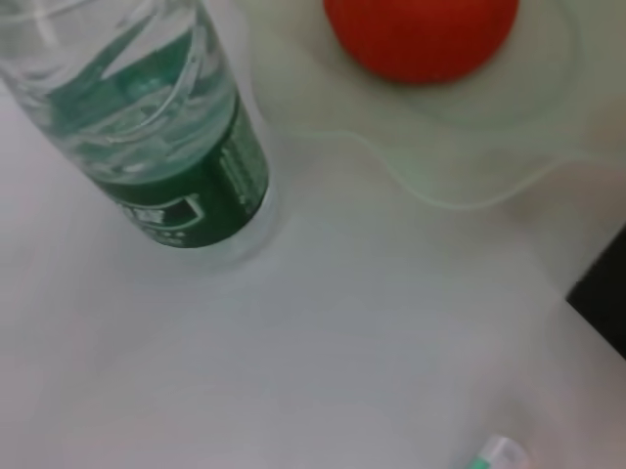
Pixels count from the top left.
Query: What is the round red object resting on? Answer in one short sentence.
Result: It is resting on a pale green dish with a wavy edge.
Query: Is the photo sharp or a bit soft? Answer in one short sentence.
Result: The photo is a bit soft and lacks fine detail.
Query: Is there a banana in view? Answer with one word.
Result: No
Query: The bottle at pixel (167,147) and the spot at pixel (151,422): distance? Tell me briefly.
Result: Around 0.116 meters.
Query: Would you say the bottle at pixel (167,147) or the spot at pixel (50,369) is farther from the camera? Tell me briefly.
Result: the spot at pixel (50,369)
